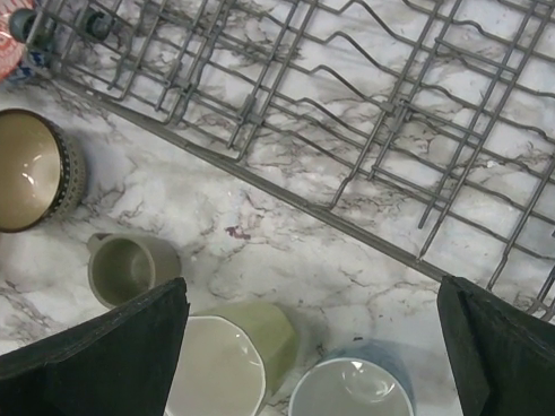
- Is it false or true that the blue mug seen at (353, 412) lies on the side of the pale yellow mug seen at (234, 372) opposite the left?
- True.
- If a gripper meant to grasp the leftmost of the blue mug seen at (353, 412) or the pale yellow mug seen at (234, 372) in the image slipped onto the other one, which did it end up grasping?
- The blue mug.
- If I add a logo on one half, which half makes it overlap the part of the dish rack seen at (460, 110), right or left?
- Right.
